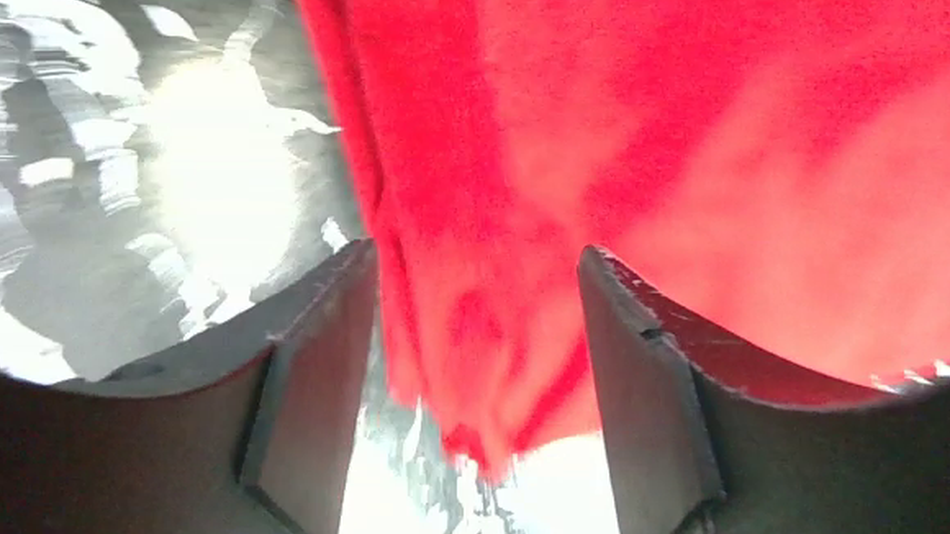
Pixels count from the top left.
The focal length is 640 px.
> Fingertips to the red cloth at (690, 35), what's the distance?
Measured from the fingertips, the red cloth is 9.6 centimetres away.
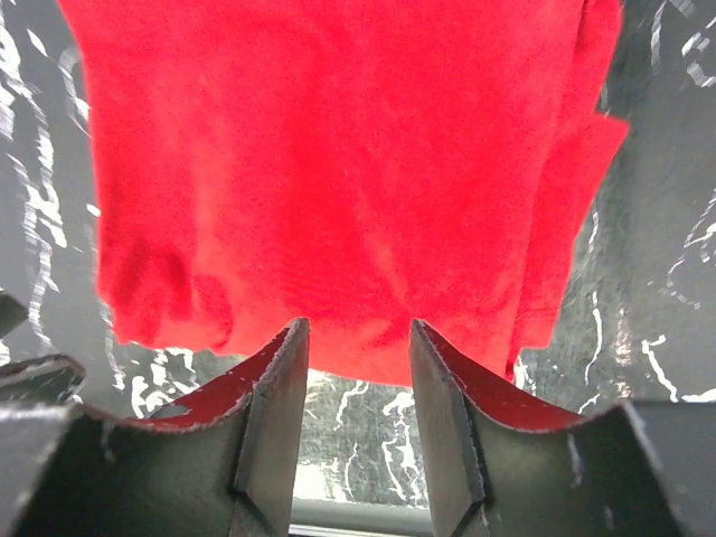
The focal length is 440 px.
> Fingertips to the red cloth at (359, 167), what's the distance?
Measured from the fingertips, the red cloth is 8.6 centimetres away.
